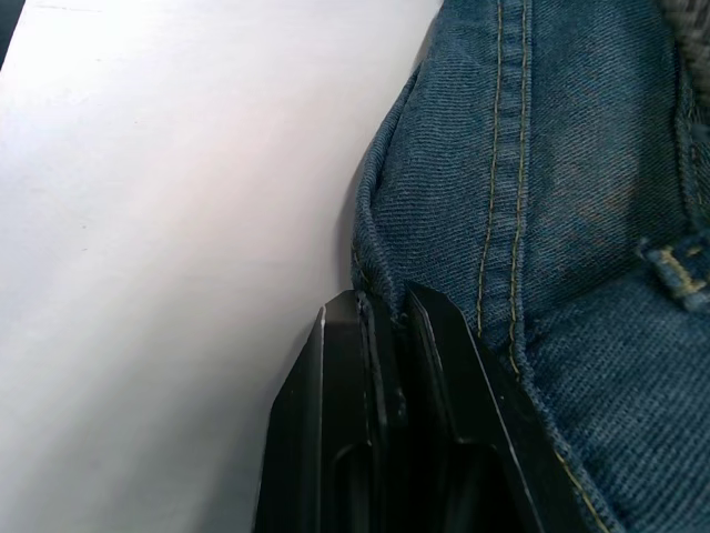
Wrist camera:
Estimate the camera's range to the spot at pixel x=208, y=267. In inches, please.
4 inches

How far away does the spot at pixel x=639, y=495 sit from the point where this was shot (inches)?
3 inches

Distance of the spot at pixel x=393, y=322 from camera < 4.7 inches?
Yes

